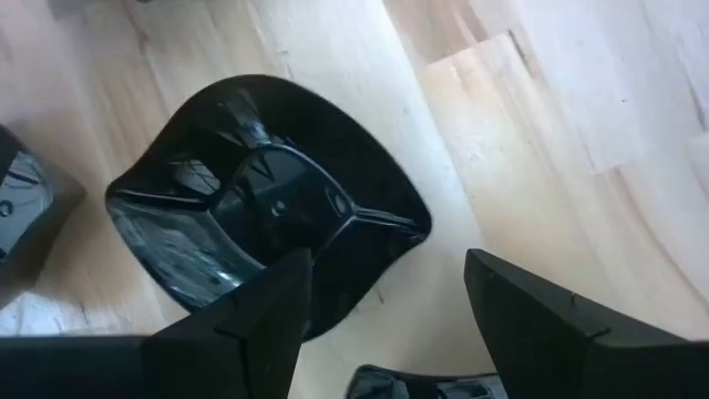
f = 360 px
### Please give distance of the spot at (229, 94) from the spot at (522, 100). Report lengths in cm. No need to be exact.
10 cm.

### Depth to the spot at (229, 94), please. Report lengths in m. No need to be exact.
0.12 m.

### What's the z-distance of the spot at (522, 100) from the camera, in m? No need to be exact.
0.13 m.

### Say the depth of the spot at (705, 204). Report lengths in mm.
125 mm.

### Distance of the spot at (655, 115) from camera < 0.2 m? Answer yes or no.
Yes.

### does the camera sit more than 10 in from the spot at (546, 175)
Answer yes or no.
No.

